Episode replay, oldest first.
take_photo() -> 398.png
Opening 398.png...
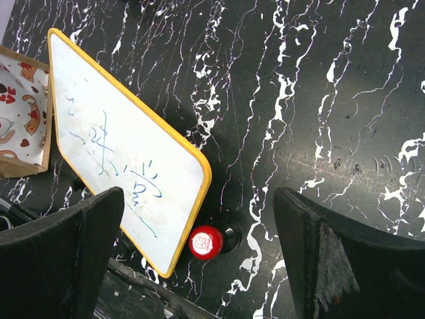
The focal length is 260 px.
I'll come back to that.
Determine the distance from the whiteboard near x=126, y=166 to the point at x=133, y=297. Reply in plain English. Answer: Straight-line distance, the whiteboard near x=126, y=166 to the point at x=133, y=297: 8.4 inches.
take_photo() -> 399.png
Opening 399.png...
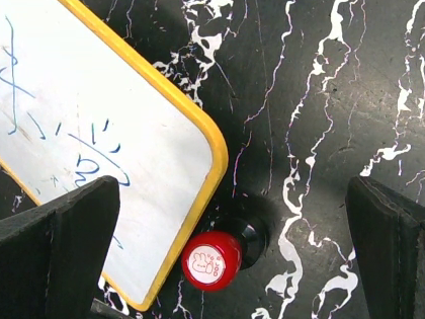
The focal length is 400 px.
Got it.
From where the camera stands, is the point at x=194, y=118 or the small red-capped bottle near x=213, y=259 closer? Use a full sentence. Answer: Of the point at x=194, y=118 and the small red-capped bottle near x=213, y=259, nearest the camera position is the point at x=194, y=118.
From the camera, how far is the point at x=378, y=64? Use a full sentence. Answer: The camera sees the point at x=378, y=64 at a depth of 10.7 inches.
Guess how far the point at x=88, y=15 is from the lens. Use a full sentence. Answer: The image puts the point at x=88, y=15 at a depth of 7.6 inches.
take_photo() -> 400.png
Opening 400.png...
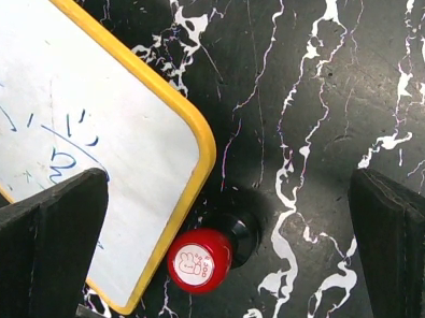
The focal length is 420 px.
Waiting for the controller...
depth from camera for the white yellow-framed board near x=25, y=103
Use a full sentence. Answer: The distance from the camera to the white yellow-framed board near x=25, y=103 is 9.8 inches.
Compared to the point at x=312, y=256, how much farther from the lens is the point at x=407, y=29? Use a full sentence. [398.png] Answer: The distance from the camera to the point at x=407, y=29 minus the distance to the point at x=312, y=256 comes out to 7.8 inches.
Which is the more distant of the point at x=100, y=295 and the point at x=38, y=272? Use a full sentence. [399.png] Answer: Of the pair the point at x=100, y=295 and the point at x=38, y=272, the one farther out is the point at x=100, y=295.
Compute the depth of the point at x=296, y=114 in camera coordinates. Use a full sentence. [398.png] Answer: The range from the camera to the point at x=296, y=114 is 13.1 inches.
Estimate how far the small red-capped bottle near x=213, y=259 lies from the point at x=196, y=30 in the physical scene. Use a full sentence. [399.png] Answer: The point at x=196, y=30 and the small red-capped bottle near x=213, y=259 are 7.2 inches apart.
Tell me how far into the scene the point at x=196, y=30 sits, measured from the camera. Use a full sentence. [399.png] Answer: The point at x=196, y=30 has a depth from the camera of 12.7 inches.
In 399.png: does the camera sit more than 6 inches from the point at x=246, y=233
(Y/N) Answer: Y.
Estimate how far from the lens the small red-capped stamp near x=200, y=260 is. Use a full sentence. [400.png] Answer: Along the camera's viewing axis, the small red-capped stamp near x=200, y=260 is 9.5 inches out.
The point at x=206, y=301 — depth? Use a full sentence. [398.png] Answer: The range from the camera to the point at x=206, y=301 is 13.5 inches.
